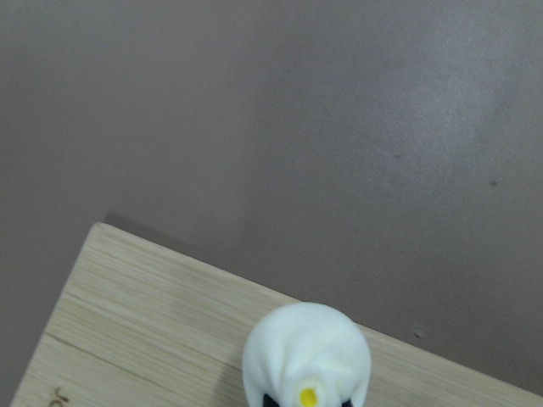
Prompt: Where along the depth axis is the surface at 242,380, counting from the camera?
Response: 0.195m

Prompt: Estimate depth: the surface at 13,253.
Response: 0.237m

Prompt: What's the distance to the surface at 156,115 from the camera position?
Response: 0.247m

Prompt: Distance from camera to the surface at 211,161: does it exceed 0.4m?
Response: No

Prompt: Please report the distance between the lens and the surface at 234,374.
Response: 0.196m

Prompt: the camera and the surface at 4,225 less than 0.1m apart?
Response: No

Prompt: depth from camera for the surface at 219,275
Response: 0.208m

